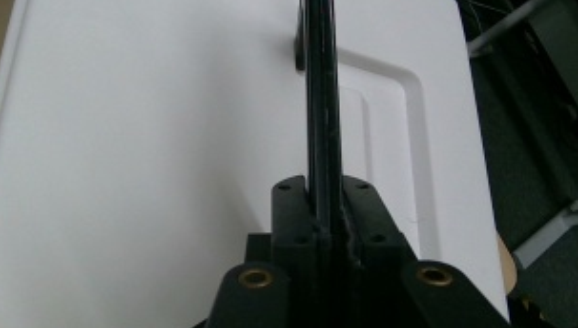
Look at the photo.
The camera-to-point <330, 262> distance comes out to nine centimetres.
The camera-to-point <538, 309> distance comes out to one hundred thirty-eight centimetres.
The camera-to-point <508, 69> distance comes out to one hundred eighty-one centimetres.
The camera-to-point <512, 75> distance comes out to one hundred eighty-two centimetres.
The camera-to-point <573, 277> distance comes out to one hundred fifty-three centimetres.
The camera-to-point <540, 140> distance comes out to one hundred seventy-five centimetres.
